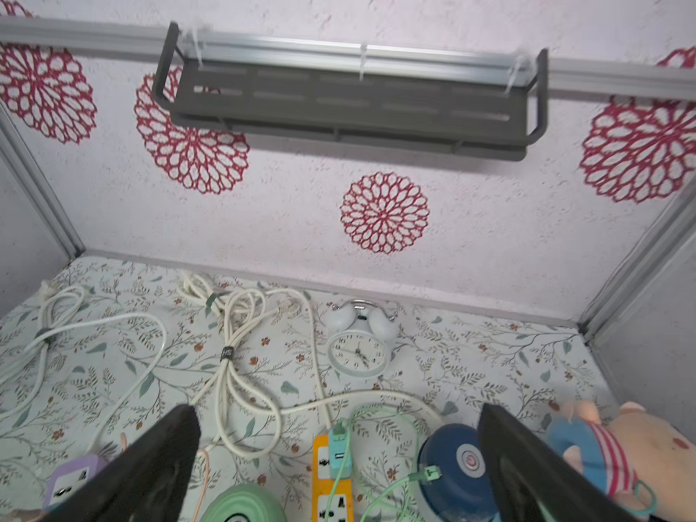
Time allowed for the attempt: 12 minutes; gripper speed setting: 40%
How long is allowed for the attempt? 12 minutes
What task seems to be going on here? Handling plugs and cables
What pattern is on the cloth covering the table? Leaves, stems and small flowers
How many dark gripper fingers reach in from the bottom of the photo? There are two dark gripper fingers.
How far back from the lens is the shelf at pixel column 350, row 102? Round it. approximately 40 cm
